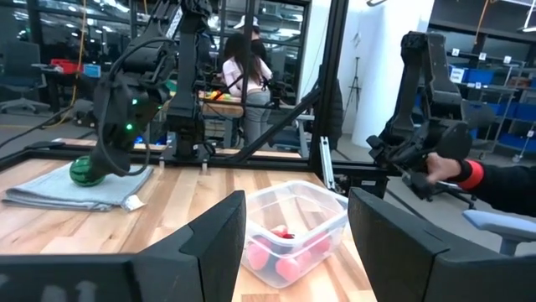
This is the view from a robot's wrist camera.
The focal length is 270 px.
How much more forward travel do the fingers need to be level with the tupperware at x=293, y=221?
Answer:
Around 0.312 meters forward.
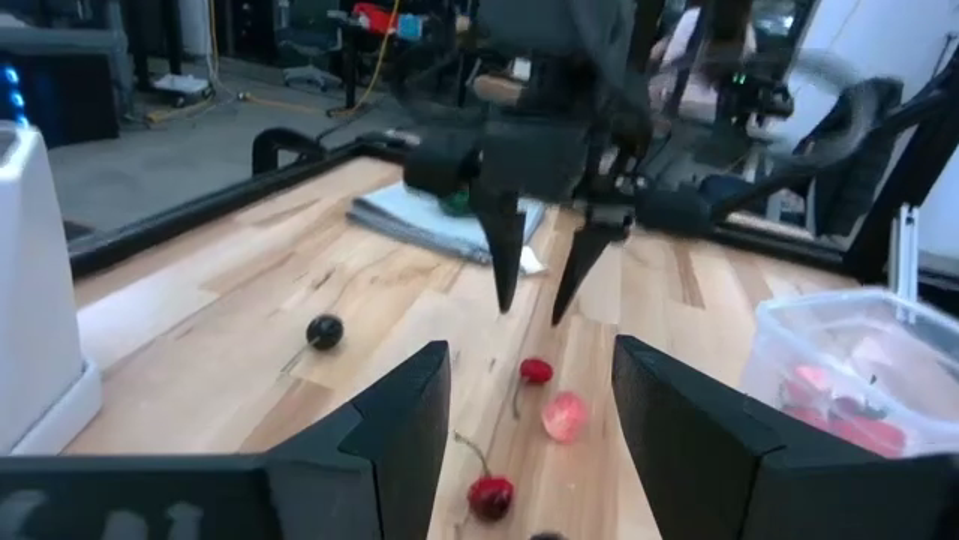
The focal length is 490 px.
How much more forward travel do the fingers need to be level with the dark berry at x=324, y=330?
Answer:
Around 0.198 meters forward.
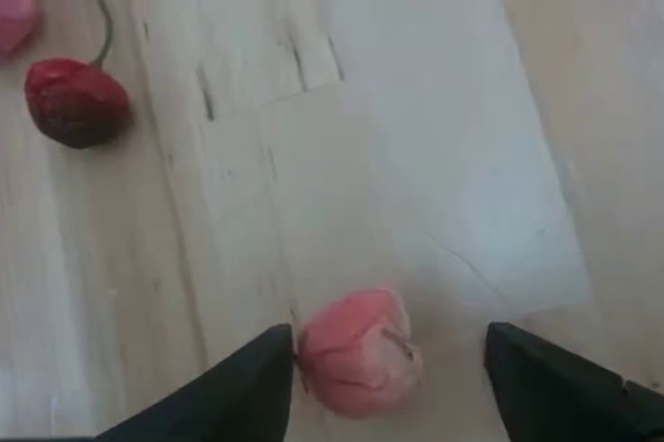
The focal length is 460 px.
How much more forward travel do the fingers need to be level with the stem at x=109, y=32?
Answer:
Around 0.053 meters forward.
